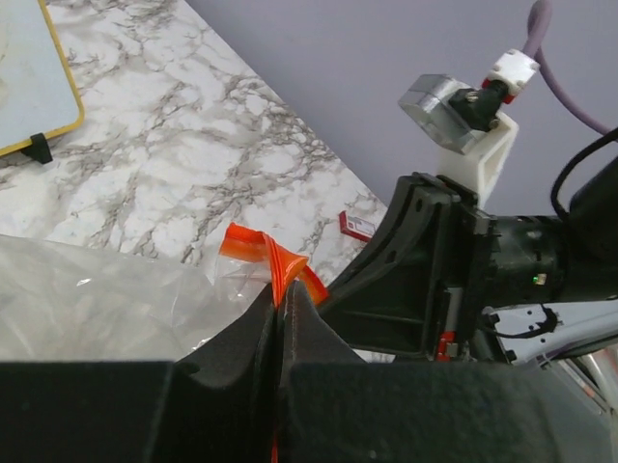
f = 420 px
(1) Pick the farther one: the point at (599, 239) or the point at (331, 272).
Solution: the point at (331, 272)
(2) Pick the farther one: the point at (99, 304) or the point at (325, 349).
Solution: the point at (99, 304)
(3) Pick the farther one: the point at (335, 154) or the point at (557, 339).
Solution: the point at (335, 154)
(4) Report the depth value at the point at (98, 48).
Solution: ~22.9 inches
